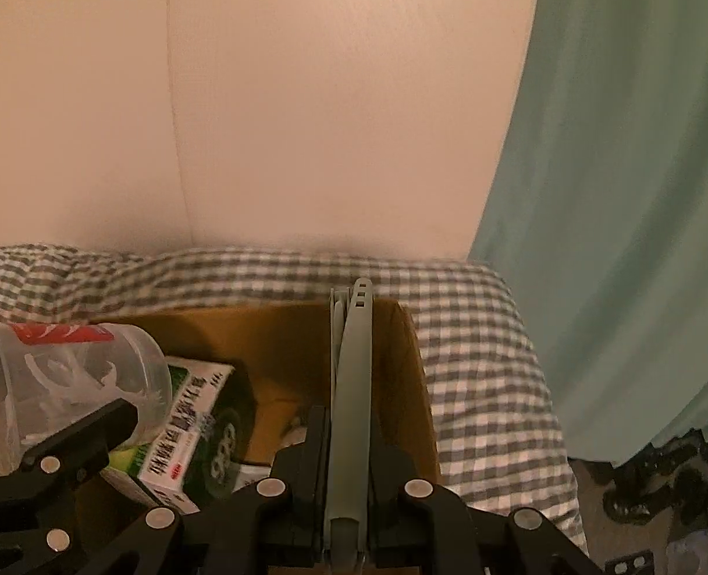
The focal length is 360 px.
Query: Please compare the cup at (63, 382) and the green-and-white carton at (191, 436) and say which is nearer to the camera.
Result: The cup.
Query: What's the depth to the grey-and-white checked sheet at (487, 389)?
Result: 28.0 centimeters.
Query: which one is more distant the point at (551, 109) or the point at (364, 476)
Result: The point at (551, 109).
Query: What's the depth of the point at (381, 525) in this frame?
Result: 6.4 centimeters.
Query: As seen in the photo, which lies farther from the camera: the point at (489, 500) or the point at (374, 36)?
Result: The point at (374, 36).
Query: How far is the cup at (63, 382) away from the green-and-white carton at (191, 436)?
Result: 8.2 centimeters.
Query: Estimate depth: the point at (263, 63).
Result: 26.1 centimeters.
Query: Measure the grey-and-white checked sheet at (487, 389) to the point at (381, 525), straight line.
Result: 24.3 centimeters.
